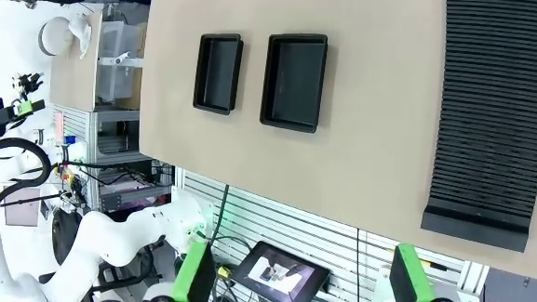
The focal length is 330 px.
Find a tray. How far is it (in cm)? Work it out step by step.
Position in the image: (294, 70)
Edge pixels: (288, 128), (299, 35)
Size in the image = sqrt((299 - 288)**2 + (128 - 35)**2) = 94 px
Physical size ~ 18.9 cm
Depth = focal length * physical size / size in the image = 330 * 18.9 / 94 = 66.4 cm
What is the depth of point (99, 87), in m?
2.005
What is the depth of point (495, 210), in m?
0.459
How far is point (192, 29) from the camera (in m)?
0.853
